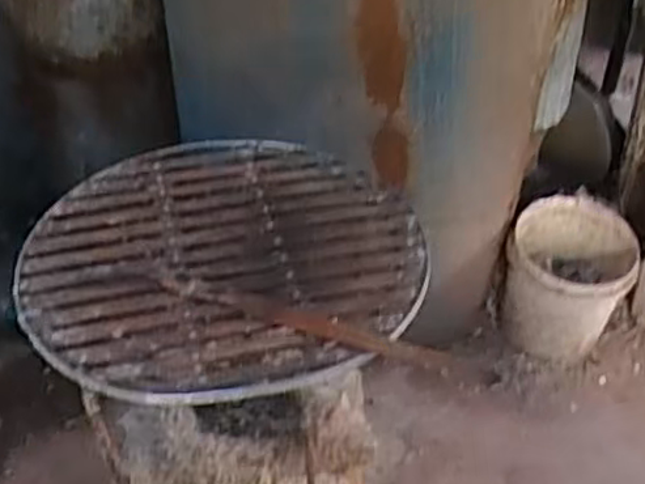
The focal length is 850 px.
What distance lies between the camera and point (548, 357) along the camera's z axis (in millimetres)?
1899

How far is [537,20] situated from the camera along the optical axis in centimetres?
158.0

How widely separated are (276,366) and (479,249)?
47.16 inches

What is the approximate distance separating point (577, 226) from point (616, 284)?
0.210 metres

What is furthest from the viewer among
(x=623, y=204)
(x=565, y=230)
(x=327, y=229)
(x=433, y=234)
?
(x=623, y=204)

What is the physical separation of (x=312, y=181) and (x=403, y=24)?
64.2 centimetres

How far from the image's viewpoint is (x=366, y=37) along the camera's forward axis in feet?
4.982

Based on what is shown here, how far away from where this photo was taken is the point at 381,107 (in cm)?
159.1

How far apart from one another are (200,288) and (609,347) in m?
1.447

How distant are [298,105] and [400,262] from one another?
839 mm

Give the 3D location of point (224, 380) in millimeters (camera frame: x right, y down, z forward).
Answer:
(-82, 116, 722)

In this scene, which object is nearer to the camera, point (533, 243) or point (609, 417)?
point (609, 417)

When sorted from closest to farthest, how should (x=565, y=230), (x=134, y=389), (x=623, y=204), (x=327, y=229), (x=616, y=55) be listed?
(x=134, y=389) → (x=327, y=229) → (x=565, y=230) → (x=623, y=204) → (x=616, y=55)

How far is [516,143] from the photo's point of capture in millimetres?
1746

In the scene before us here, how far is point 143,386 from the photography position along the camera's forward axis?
2.362 feet

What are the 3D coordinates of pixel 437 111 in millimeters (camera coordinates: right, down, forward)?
(218, -247, 1609)

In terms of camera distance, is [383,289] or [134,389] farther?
[383,289]

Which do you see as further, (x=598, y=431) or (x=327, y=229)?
(x=598, y=431)

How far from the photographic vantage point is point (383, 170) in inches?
65.26

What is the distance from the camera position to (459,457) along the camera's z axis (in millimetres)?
1756

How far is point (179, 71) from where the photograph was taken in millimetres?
1989

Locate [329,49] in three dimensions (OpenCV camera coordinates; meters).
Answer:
(0.012, -0.349, 1.546)

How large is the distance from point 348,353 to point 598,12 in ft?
7.646
